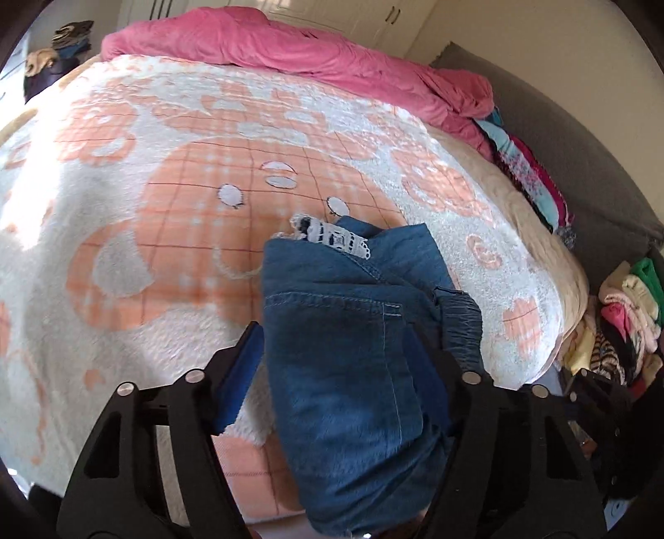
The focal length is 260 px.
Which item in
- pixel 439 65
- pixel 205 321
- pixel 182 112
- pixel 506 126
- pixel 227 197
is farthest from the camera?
pixel 439 65

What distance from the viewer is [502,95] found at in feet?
3.701

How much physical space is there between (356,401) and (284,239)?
0.110 m

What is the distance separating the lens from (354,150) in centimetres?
37.7

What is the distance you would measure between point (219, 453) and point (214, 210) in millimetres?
190

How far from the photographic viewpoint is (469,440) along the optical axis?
4.6 centimetres

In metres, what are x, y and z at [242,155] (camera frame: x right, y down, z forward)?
(-0.105, -0.127, 0.267)

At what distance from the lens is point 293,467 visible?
4.08 inches

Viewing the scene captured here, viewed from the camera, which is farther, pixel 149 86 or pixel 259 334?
pixel 149 86

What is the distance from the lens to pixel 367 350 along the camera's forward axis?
0.442 feet

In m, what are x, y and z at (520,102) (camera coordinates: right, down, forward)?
(1.195, -1.029, 1.037)

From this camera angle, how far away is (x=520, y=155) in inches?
33.63

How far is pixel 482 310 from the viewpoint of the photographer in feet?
0.851

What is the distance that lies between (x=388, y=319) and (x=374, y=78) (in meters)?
0.858

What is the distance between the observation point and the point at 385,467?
0.334ft

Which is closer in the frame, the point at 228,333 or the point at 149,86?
the point at 228,333

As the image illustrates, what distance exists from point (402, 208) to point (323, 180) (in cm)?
11.1

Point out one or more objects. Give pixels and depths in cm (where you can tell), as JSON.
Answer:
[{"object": "fluffy white-and-peach patterned blanket", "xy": [166, 174], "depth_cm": 20.5}, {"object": "crumpled pink duvet", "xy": [290, 45]}]
